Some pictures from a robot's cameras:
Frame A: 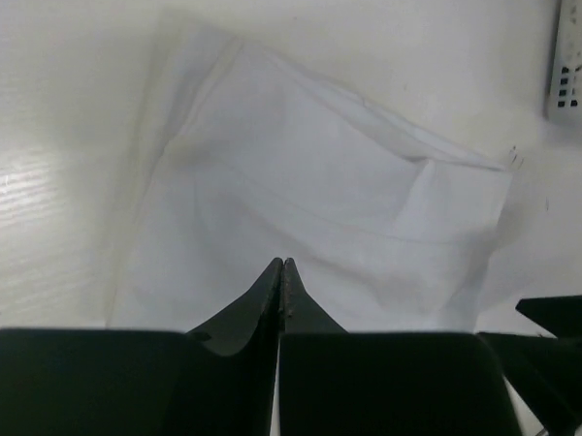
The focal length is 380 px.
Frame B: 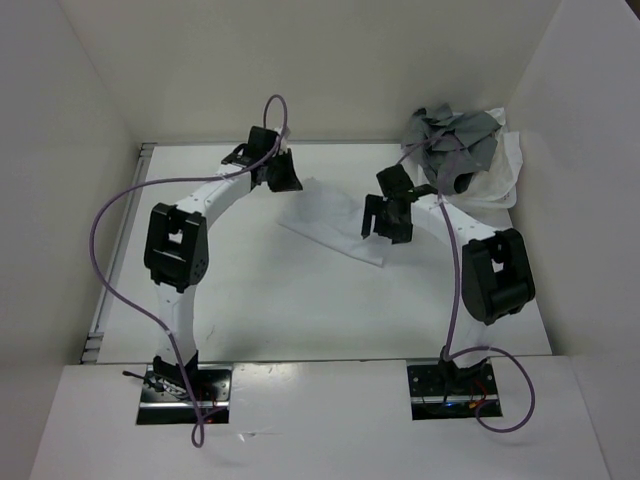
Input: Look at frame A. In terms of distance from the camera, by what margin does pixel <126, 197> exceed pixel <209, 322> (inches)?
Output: 5.0 inches
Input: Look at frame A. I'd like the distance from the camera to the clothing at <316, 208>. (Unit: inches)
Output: 10.8 inches
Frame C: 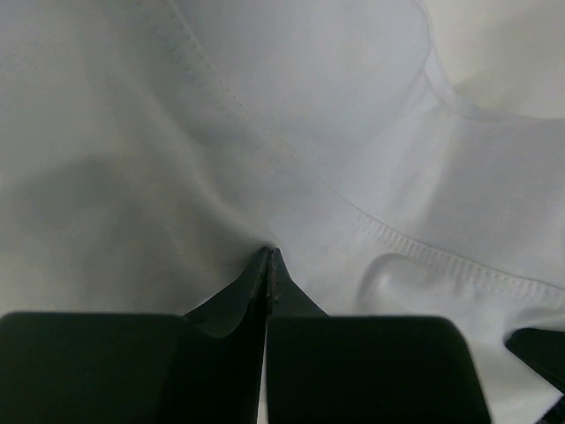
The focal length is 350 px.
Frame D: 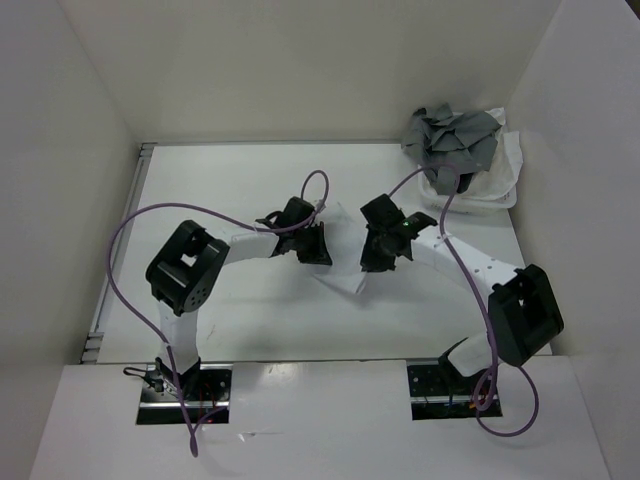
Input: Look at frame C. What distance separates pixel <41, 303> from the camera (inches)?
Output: 4.3 inches
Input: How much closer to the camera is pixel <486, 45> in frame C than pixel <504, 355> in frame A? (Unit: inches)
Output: 3.3 inches
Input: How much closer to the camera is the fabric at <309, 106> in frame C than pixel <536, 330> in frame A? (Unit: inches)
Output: 12.5 inches
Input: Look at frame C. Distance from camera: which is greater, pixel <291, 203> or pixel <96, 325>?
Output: pixel <291, 203>
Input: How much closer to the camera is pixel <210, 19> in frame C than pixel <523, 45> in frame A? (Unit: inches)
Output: 9.6 inches
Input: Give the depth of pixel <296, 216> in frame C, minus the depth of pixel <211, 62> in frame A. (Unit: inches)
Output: -2.6 inches
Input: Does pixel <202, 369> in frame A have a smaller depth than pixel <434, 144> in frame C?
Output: yes
